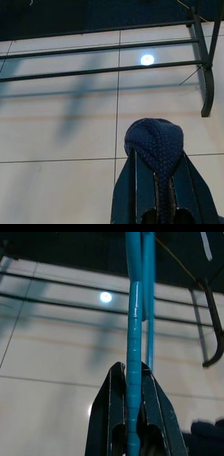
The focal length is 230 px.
- Tell me the distance between the camera and the bunched dark navy knitted garment at column 155, row 138. (Unit: centimeters)
- About 8.5 cm.
- Tell me the distance between the camera and point column 109, row 163. (Unit: centimeters)
- About 80.4 cm.
- Tell me the distance between the camera and point column 187, row 194. (Unit: centimeters)
- About 7.2 cm.
- Tell me the distance between the camera and point column 23, row 168. (Unit: centimeters)
- About 85.6 cm.
- Tell me the distance between the camera and point column 177, row 97. (Unit: centimeters)
- About 87.8 cm.
- Tell me the distance between the camera and point column 58, row 169. (Unit: centimeters)
- About 83.0 cm.
- Checking: how far is the bunched dark navy knitted garment at column 155, row 138 from point column 58, row 169, in centimeters?
- About 79.5 cm.
- How far back from the lens is point column 165, row 107, in centimeters?
- Point column 165, row 107 sits about 86.5 cm away.
